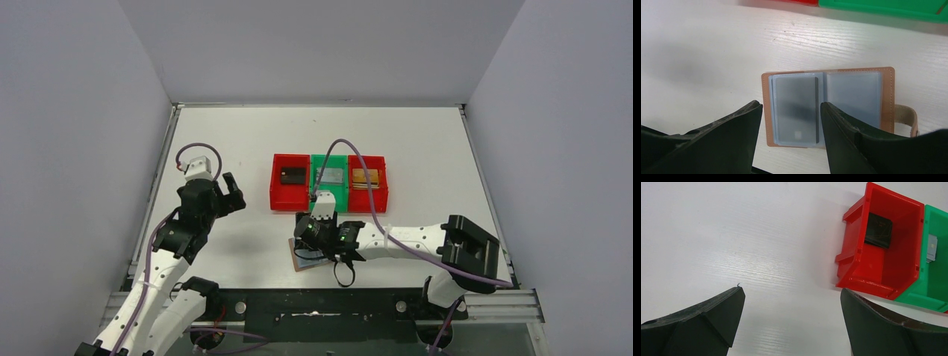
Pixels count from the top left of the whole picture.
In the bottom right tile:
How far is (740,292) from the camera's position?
14.2 cm

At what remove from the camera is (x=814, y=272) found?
322 mm

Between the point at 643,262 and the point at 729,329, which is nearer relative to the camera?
the point at 729,329

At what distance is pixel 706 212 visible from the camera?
0.963 ft

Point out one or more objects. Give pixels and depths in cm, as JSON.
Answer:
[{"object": "black credit card", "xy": [877, 230], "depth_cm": 34.4}, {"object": "green plastic bin", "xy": [942, 286], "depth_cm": 34.4}]

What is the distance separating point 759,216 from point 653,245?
0.17 m

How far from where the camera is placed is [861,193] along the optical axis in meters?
0.37

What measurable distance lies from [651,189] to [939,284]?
56.7 centimetres

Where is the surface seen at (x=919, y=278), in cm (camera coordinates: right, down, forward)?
(20.8, 1.6, 27.8)

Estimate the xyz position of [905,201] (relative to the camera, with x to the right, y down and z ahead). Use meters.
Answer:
(0.195, -0.118, 0.296)

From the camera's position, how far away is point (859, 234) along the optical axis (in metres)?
0.27

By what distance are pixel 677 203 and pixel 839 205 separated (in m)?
0.30

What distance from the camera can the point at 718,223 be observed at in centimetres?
29.6

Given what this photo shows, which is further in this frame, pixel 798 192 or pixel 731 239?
pixel 798 192

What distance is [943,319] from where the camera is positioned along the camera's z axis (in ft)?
1.23

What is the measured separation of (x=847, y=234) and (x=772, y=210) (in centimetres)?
14.9

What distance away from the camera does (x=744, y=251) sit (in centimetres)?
29.9

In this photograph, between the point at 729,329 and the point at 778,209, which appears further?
the point at 778,209
